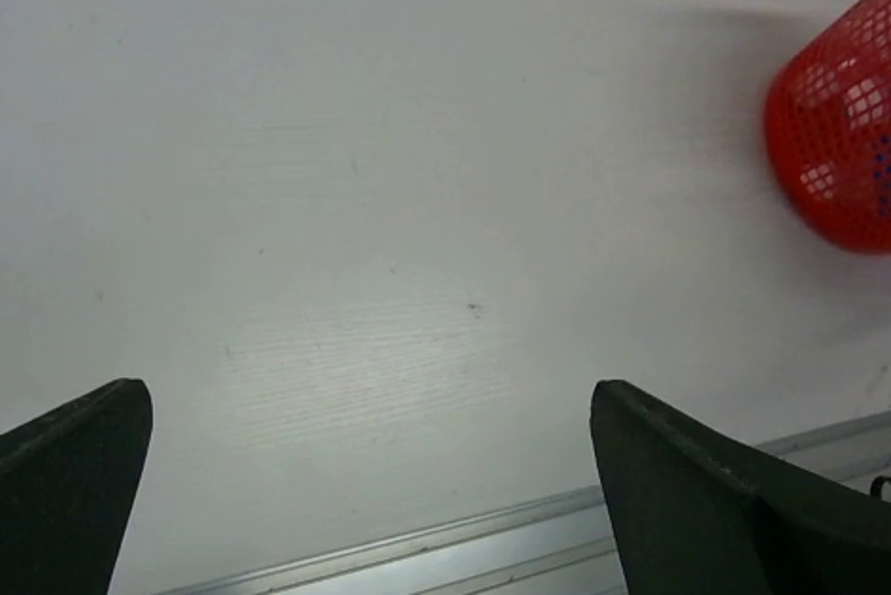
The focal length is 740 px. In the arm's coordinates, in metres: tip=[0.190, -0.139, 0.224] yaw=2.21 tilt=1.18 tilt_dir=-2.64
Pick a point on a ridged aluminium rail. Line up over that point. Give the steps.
Ridged aluminium rail: pixel (412, 578)
Going straight down, the gripper lands at: (231, 467)
Offset right in the picture ≈ 0.097 m
Offset up in the picture ≈ -0.056 m
Picture right, in the arm's axes = (cos(yaw), sin(yaw)) = (cos(2.21), sin(2.21)) = (-0.597, 0.803)
Picture up, in the arm's axes = (-sin(yaw), cos(yaw)) = (-0.803, -0.597)
Move = offset right * picture right + offset up * picture up = 0.097 * (-0.597, 0.803) + (-0.056) * (-0.803, -0.597) = (-0.013, 0.111) m
New position = tip + move = (0.190, -0.139) + (-0.013, 0.111) = (0.177, -0.028) m
Length of the move = sqrt((-0.013)^2 + 0.111^2) = 0.112 m
Lined up already (within 0.02 m)? 0.112 >= 0.02, so no
